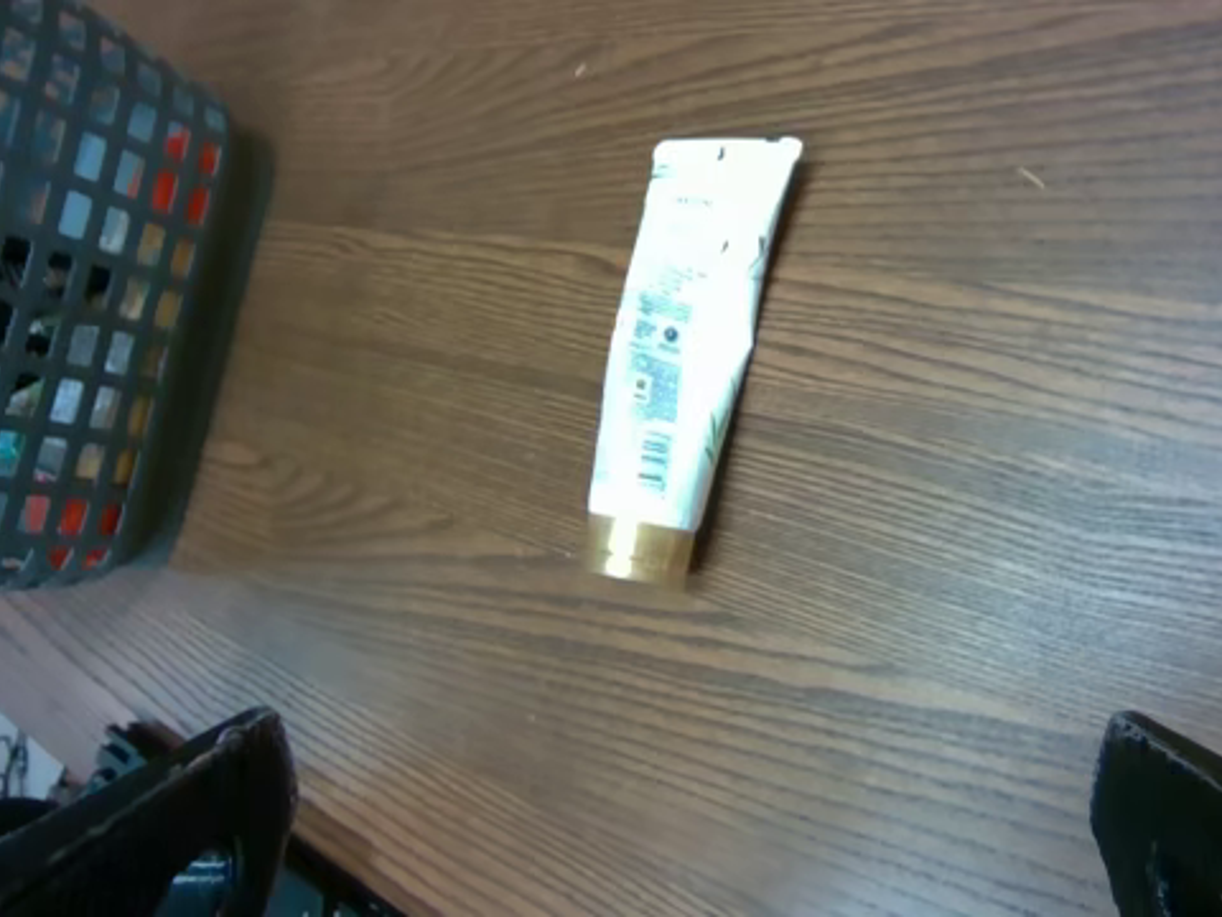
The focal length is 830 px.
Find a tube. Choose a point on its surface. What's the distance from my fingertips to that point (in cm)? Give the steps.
Where the fingertips would meet: pixel (688, 757), depth ≈ 9.5 cm
Tube: pixel (688, 306), depth ≈ 37.1 cm
Ahead = object depth − fingertip depth = 37.1 − 9.5 = 27.6 cm
Right of the fingertips ≈ 0.0 cm
Down from the fingertips ≈ -10.1 cm
Distance = √(ahead² + right² + down²) = √(27.6² + 0.0² + (-10.1)²) = 29.4 cm
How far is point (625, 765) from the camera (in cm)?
38.8
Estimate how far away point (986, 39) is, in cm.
36.5
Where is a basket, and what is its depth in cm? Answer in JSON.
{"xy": [72, 169], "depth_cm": 47.9}
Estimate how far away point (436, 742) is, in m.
0.44
